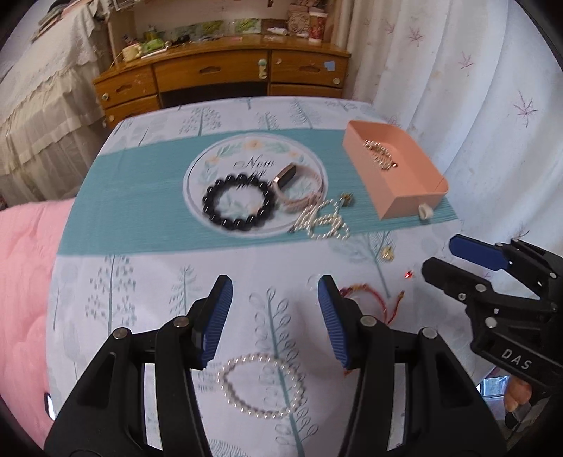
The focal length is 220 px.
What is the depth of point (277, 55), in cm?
69.0
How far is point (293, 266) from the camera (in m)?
0.23
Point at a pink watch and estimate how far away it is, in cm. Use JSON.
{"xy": [288, 173], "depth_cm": 27.8}
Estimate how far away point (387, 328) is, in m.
0.07
